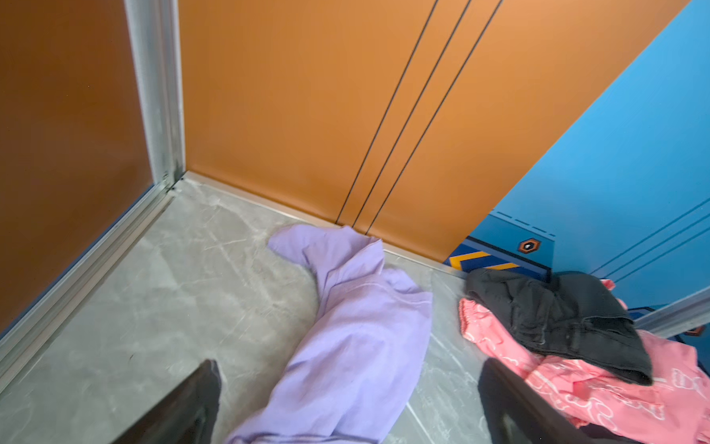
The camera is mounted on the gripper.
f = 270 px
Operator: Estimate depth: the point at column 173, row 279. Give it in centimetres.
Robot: about 37.4cm
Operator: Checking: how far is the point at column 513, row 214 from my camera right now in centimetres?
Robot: about 54.2cm
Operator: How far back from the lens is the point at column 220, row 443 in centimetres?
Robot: about 28.8cm
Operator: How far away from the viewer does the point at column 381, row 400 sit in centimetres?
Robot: about 35.5cm
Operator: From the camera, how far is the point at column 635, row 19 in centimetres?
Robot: about 33.6cm
